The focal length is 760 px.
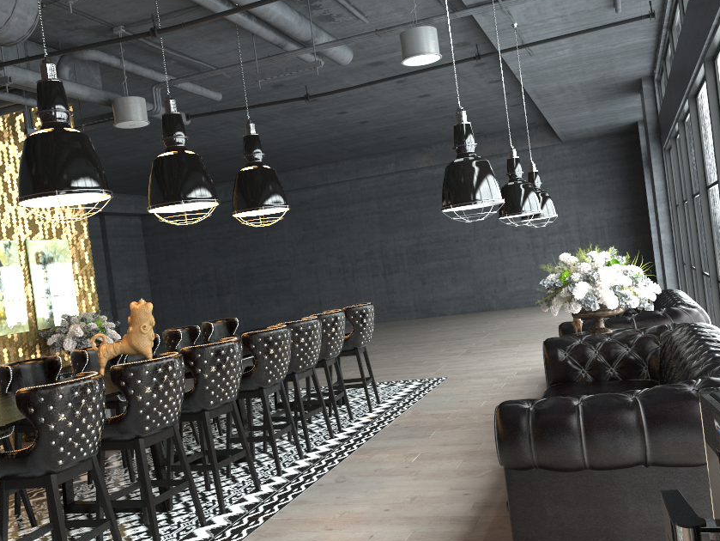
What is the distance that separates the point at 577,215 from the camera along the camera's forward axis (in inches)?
719

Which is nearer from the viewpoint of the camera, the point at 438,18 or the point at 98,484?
the point at 98,484

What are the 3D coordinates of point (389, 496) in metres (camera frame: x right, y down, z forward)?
(0.19, 1.43, 4.80)

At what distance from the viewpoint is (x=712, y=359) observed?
352 cm

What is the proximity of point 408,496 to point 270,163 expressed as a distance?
14898 mm

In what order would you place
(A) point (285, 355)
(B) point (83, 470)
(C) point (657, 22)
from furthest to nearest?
(C) point (657, 22) > (A) point (285, 355) > (B) point (83, 470)

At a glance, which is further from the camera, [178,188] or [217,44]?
[217,44]

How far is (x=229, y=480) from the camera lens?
5701mm

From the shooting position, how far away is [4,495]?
375 cm

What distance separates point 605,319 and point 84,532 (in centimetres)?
430

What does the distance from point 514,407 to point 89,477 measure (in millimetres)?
4211

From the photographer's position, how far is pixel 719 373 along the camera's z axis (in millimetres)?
3256

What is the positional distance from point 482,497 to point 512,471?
1252mm

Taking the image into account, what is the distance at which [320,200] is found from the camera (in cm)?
2045

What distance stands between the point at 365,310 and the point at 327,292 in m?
12.9

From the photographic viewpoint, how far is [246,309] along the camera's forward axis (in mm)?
21346

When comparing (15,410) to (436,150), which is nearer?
(15,410)

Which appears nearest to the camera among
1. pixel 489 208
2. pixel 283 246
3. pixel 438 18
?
pixel 438 18

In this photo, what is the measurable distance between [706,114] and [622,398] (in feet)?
13.8

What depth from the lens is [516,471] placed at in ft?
11.1

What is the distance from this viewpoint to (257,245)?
832 inches

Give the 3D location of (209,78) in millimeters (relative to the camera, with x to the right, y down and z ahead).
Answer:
(-2076, -2650, 10562)

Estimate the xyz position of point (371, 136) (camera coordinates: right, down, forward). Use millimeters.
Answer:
(247, -2956, 16914)
